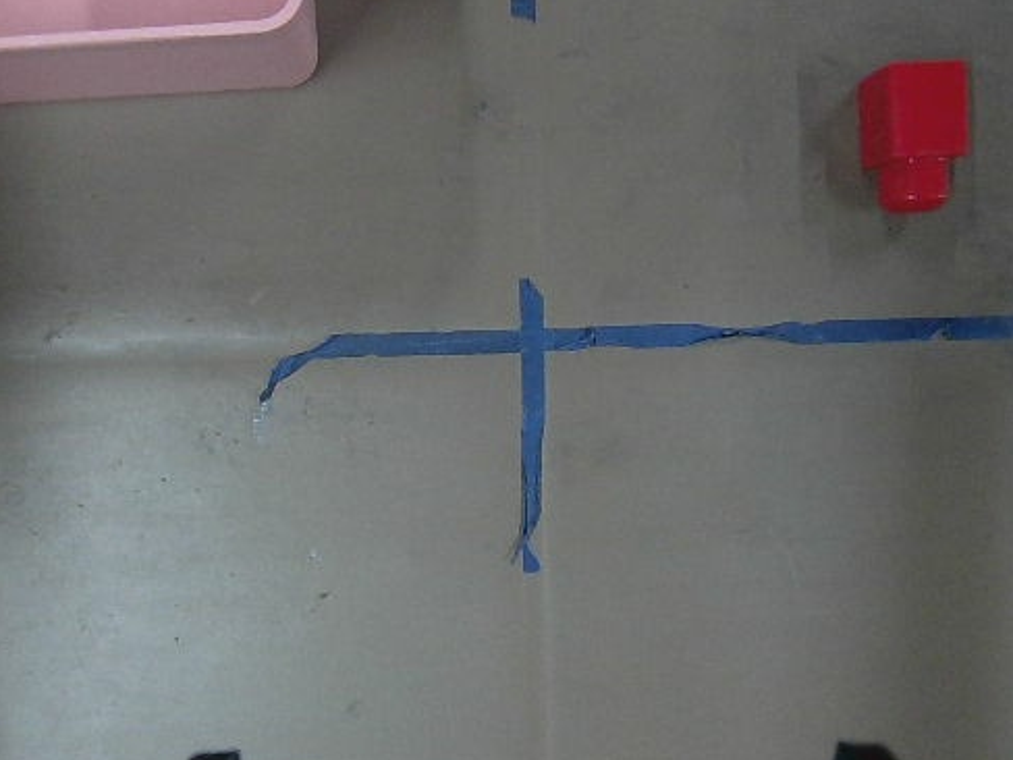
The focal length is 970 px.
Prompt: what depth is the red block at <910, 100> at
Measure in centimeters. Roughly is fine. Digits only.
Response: 38

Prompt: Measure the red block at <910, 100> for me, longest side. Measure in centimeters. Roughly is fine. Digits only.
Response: 6

